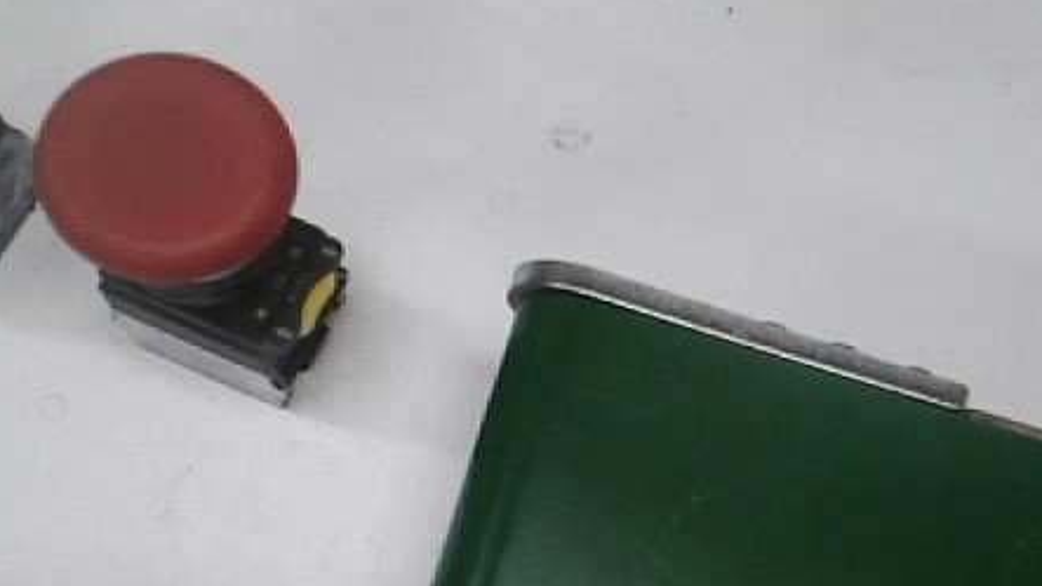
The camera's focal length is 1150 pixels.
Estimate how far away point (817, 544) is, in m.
0.189
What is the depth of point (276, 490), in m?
0.242
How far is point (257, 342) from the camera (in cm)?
21.3
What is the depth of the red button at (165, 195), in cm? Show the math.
Actual size: about 3.6 cm
Edge pixels: (165, 55), (165, 283)
Size in the image = 283 - 55 = 228 px
Depth = focal length * actual size / size in the image = 1150 * 3.6 / 228 = 18.2 cm
